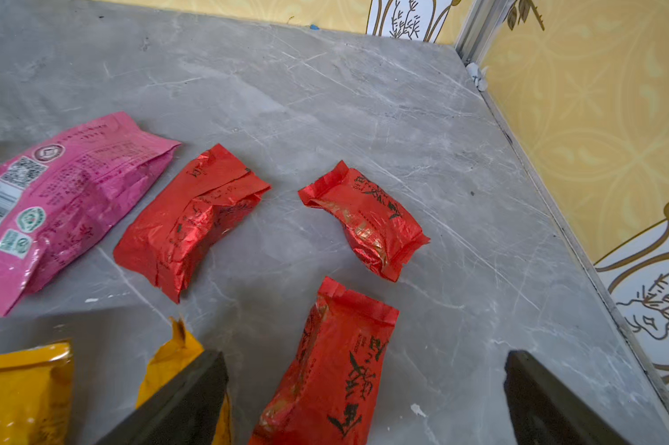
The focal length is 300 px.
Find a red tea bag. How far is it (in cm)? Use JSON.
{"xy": [385, 235], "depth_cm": 22.4}
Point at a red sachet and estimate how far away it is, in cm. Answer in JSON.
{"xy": [314, 423], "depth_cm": 14.1}
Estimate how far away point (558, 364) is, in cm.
22.7
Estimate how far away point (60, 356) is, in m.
0.14
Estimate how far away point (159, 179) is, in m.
0.24
